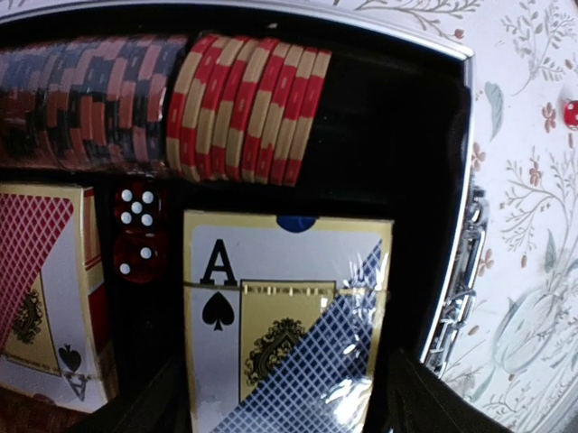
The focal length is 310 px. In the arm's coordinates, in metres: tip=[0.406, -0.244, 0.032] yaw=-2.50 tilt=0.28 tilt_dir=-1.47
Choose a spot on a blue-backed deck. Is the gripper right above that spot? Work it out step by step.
Blue-backed deck: pixel (289, 307)
Going straight down, the gripper lands at: (287, 368)
Error right in the picture ≈ 0.001 m
Error up in the picture ≈ 0.023 m
Picture right, in the arm's axes = (cos(yaw), sin(yaw)) = (cos(-2.50), sin(-2.50)) = (-0.801, -0.598)
Picture up, in the arm's axes = (-sin(yaw), cos(yaw)) = (0.598, -0.801)
Move = error right × picture right + error up × picture up = 0.001 × (-0.801, -0.598) + 0.023 × (0.598, -0.801) = (0.013, -0.019) m
Target = tip + move = (0.406, -0.244) + (0.013, -0.019) = (0.419, -0.263) m
Length of the move = √(0.013² + (-0.019)²) = 0.023 m
Lined up (within 0.02 m)? 0.023 ≥ 0.02, so no
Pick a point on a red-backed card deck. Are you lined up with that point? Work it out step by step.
Red-backed card deck: pixel (41, 289)
Going straight down, the gripper lands at: (287, 368)
Error right in the picture ≈ -0.083 m
Error up in the picture ≈ 0.029 m
Picture right, in the arm's axes = (cos(yaw), sin(yaw)) = (cos(-2.50), sin(-2.50)) = (-0.801, -0.598)
Picture up, in the arm's axes = (-sin(yaw), cos(yaw)) = (0.598, -0.801)
Move = error right × picture right + error up × picture up = -0.083 × (-0.801, -0.598) + 0.029 × (0.598, -0.801) = (0.084, 0.026) m
Target = tip + move = (0.406, -0.244) + (0.084, 0.026) = (0.490, -0.218) m
Length of the move = √(0.084² + 0.026²) = 0.088 m
Lined up (within 0.02 m)? 0.088 ≥ 0.02, so no
